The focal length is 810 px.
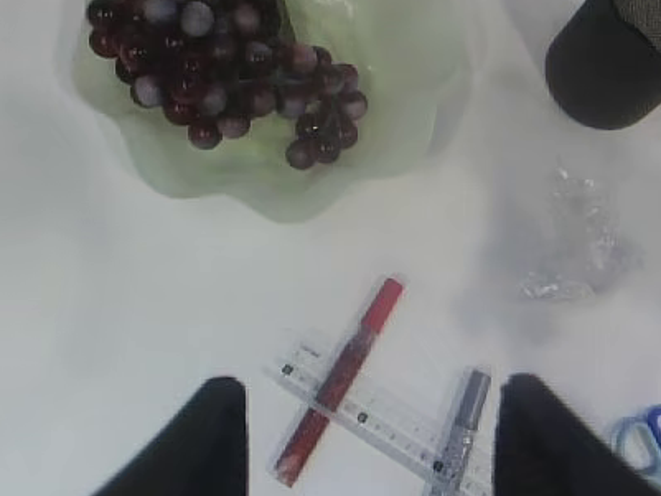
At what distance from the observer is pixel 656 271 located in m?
0.510

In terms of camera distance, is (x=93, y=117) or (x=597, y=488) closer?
(x=597, y=488)

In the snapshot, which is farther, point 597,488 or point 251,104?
point 251,104

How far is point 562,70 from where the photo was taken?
508 mm

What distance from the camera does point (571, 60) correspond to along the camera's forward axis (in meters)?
0.495

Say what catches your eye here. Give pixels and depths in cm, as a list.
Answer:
- pen holder (650, 30): 47.9 cm

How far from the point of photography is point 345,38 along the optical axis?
0.521 m

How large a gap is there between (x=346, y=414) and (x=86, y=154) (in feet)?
0.716

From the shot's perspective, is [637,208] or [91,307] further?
[637,208]

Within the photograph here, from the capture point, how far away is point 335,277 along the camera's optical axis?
488 millimetres

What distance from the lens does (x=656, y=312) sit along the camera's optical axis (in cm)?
50.3

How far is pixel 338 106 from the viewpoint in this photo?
474 mm

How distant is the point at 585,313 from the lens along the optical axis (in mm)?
498

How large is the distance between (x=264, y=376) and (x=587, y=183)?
239 mm

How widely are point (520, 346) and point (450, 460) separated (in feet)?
0.264

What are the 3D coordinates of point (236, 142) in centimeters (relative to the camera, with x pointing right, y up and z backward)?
(-5.6, 6.3, -48.6)

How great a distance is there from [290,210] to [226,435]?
1.283 feet

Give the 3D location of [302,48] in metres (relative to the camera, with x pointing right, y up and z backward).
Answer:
(-0.016, 0.112, -0.451)
